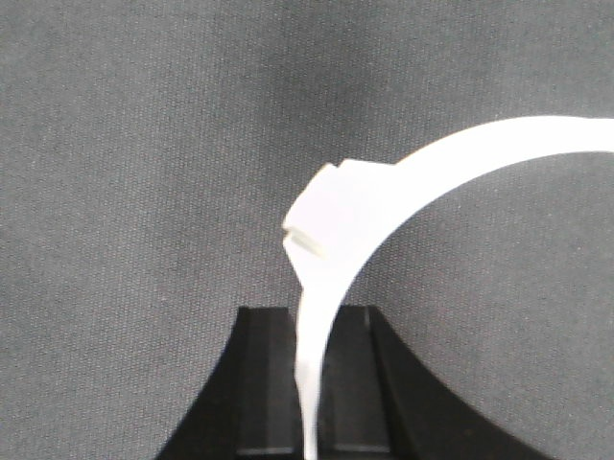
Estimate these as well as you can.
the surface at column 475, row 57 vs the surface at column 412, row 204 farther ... The surface at column 475, row 57.
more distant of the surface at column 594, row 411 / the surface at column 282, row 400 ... The surface at column 594, row 411.
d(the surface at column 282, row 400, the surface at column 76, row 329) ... 20.1 centimetres.
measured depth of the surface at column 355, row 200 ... 10.0 centimetres.
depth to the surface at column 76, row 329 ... 24.8 centimetres.
